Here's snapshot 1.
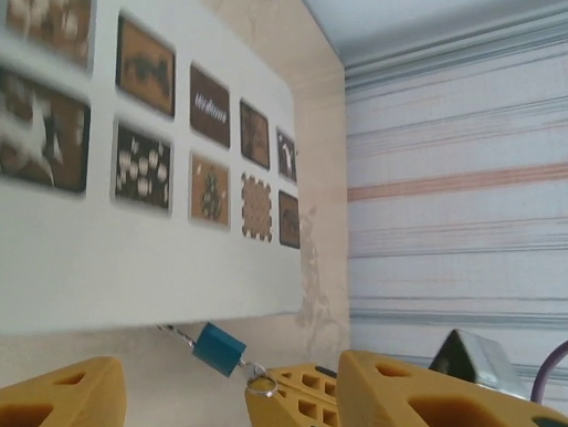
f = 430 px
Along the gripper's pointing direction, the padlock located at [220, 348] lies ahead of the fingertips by 0.10 m.
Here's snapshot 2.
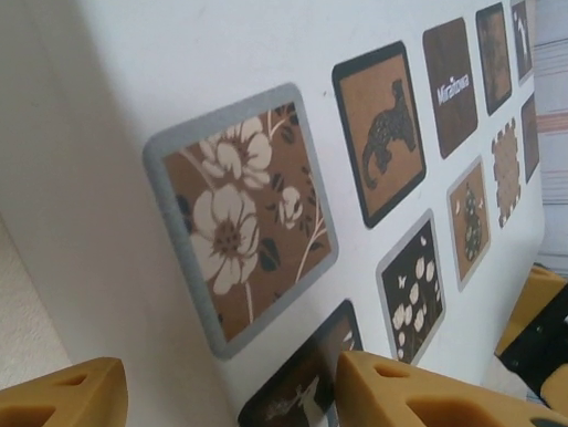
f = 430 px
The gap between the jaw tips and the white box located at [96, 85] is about 0.06 m.
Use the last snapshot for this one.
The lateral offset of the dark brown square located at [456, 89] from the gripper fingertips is 0.08 m right.
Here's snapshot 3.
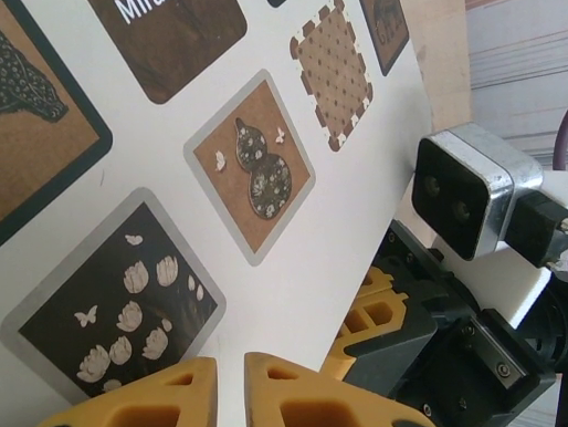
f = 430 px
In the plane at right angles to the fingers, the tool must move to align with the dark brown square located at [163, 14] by 0.01 m left and 0.07 m up.
